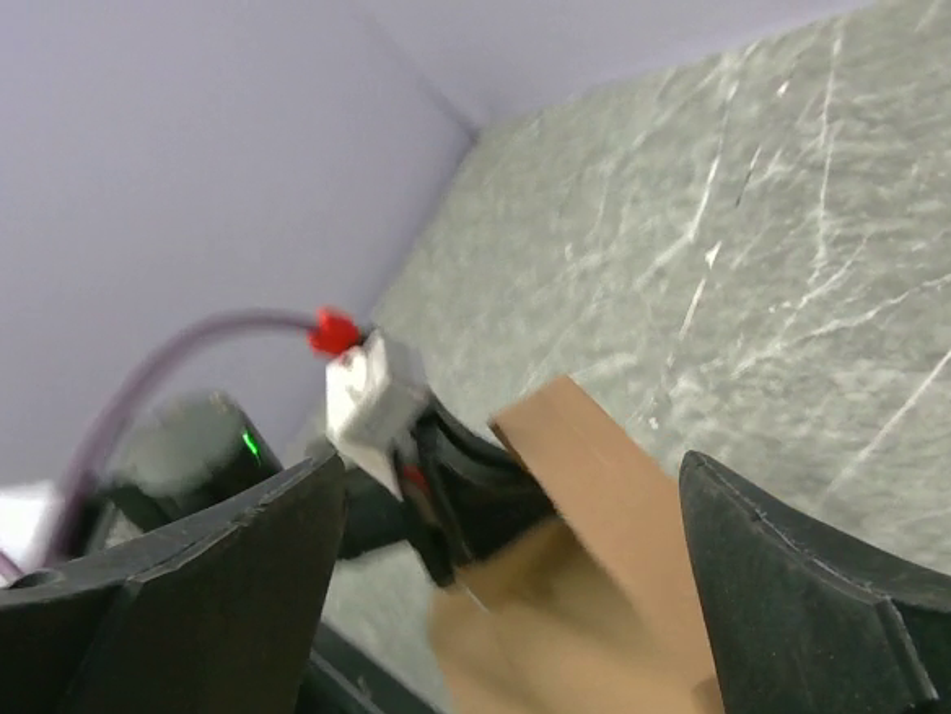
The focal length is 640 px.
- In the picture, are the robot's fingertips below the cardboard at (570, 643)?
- No
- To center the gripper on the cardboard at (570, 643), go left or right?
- Right
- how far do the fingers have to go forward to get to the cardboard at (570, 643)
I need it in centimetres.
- 5.6 cm
